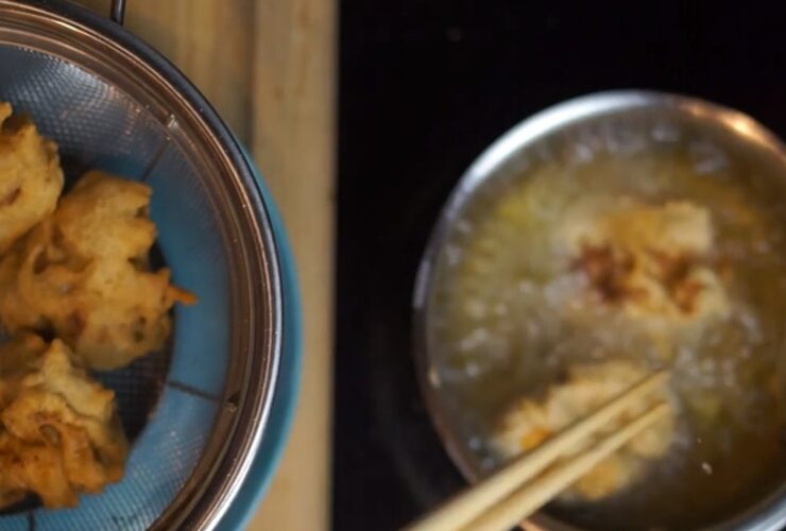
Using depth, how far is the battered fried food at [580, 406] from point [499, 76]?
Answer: about 12.8 cm
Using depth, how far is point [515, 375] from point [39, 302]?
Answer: about 17.3 cm
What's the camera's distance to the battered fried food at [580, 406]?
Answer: about 56.4 cm
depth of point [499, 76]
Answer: about 58.9 cm
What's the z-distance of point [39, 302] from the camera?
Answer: about 53.5 cm
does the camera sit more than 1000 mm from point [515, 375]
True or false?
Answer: false
